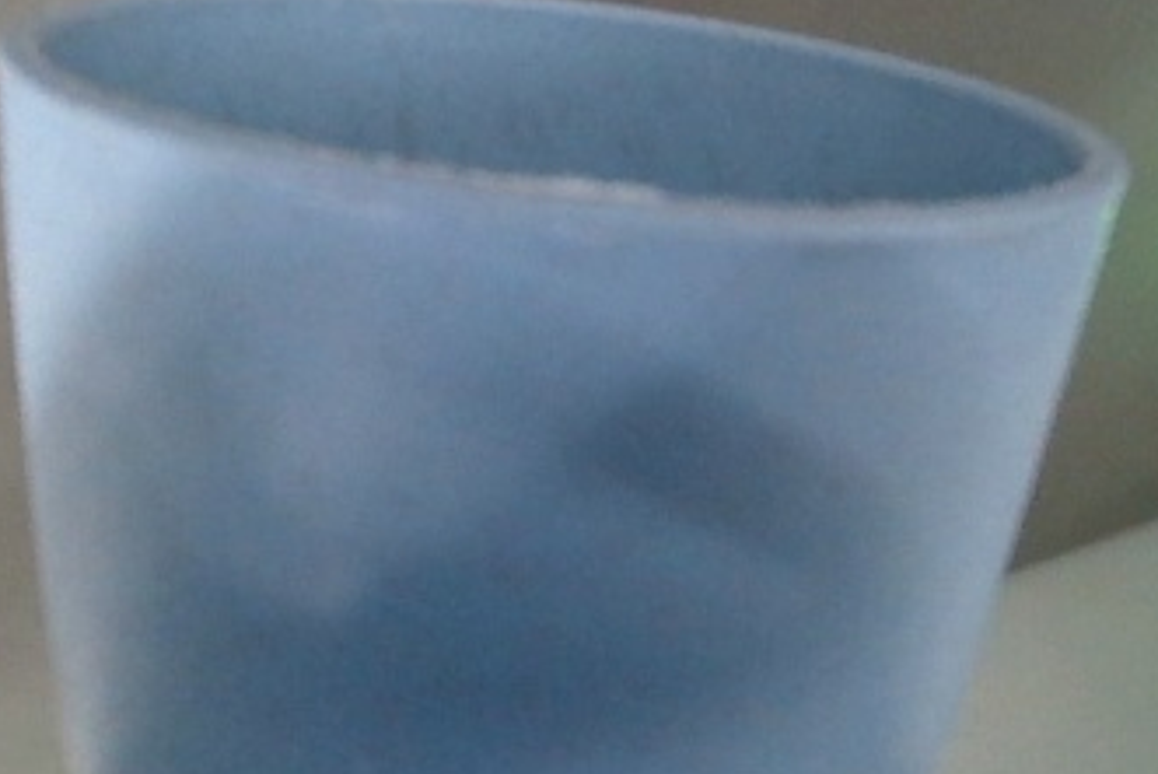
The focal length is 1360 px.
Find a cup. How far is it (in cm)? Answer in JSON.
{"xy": [533, 586], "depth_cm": 8.2}
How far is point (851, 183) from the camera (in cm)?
14.5
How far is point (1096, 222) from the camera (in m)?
0.09
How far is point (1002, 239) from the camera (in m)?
0.08
